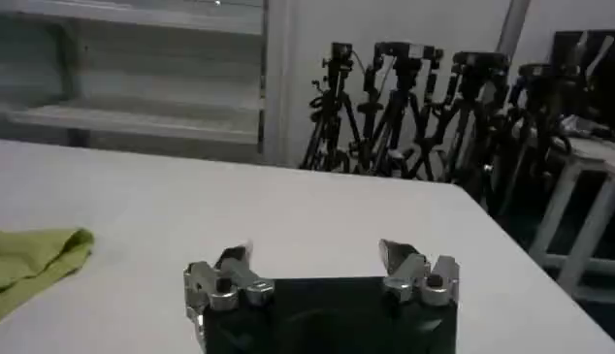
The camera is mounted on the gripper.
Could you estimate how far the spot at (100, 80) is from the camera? 1.45 m
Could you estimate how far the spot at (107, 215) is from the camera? 0.46 m
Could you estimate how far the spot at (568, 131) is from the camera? 1.39 m
